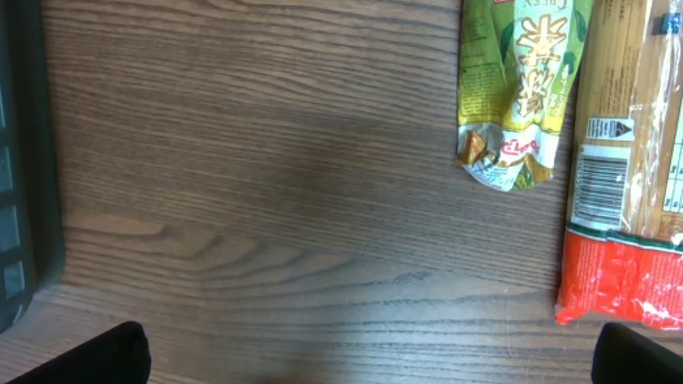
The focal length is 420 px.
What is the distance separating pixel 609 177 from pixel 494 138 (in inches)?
2.42

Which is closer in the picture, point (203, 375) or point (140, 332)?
point (140, 332)

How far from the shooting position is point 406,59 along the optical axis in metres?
0.246

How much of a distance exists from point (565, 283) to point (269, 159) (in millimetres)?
195

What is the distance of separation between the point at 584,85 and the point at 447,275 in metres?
0.136

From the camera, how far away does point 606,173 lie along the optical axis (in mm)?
209

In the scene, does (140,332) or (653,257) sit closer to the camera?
(140,332)

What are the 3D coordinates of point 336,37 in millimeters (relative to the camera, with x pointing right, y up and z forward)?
(-2, 91, 251)

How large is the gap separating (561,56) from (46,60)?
12.34 inches

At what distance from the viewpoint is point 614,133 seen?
7.98 inches

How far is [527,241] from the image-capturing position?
255mm

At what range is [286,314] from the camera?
0.299m

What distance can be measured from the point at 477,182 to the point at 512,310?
8.8cm

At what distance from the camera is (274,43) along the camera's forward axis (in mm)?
259

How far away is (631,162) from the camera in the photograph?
19.9cm

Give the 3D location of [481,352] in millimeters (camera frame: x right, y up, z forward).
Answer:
(94, -108, 278)

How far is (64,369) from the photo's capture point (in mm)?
75

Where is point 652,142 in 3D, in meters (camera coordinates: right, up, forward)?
(0.148, 0.024, 0.192)

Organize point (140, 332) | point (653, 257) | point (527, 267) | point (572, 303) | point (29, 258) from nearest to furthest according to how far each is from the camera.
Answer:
point (140, 332) < point (653, 257) < point (572, 303) < point (527, 267) < point (29, 258)

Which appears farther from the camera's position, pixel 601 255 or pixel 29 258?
pixel 29 258

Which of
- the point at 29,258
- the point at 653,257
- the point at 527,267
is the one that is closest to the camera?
the point at 653,257

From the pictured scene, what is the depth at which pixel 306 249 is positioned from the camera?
0.285 m

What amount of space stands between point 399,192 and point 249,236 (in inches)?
4.19
